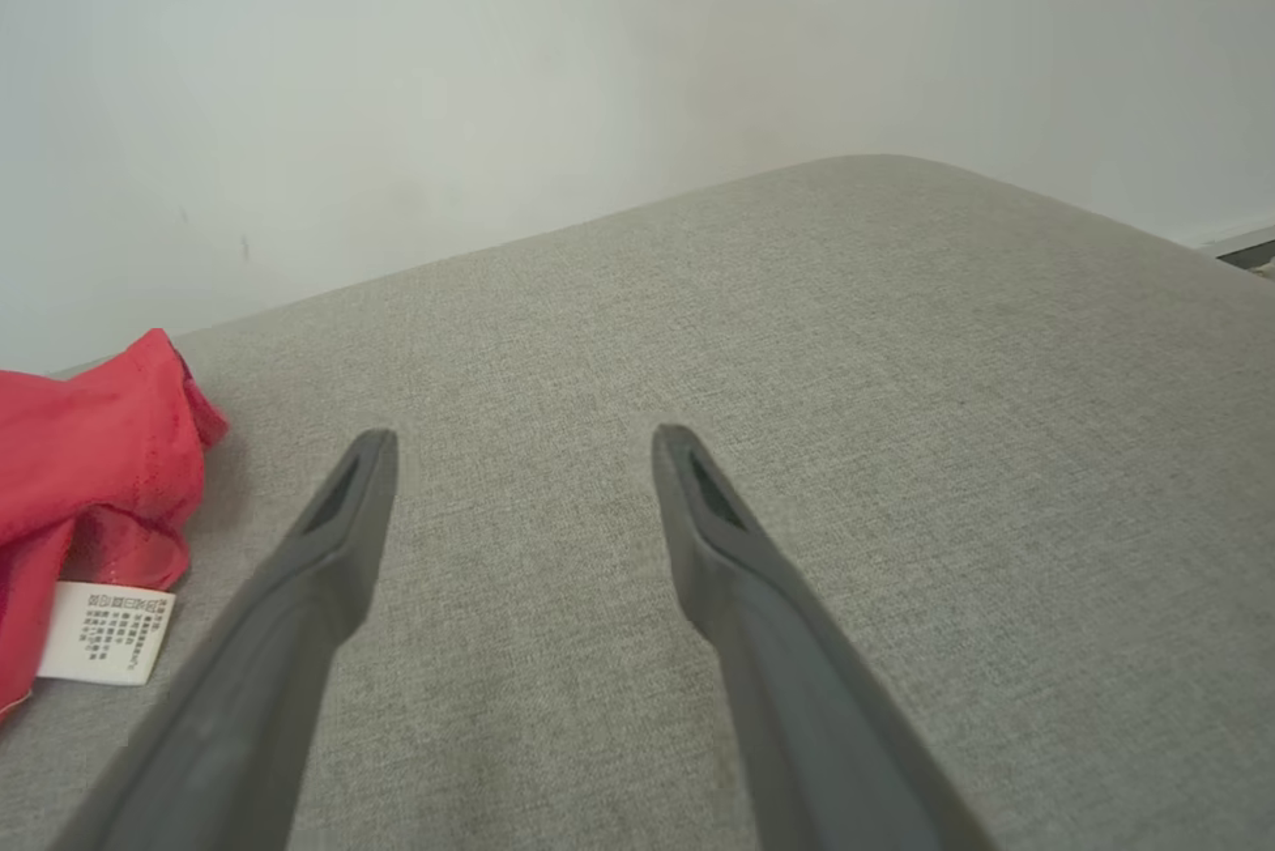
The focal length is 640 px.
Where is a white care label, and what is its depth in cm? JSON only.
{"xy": [107, 624], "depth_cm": 17.8}
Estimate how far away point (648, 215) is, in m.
0.388
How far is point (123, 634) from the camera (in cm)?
17.7
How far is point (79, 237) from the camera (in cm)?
50.4
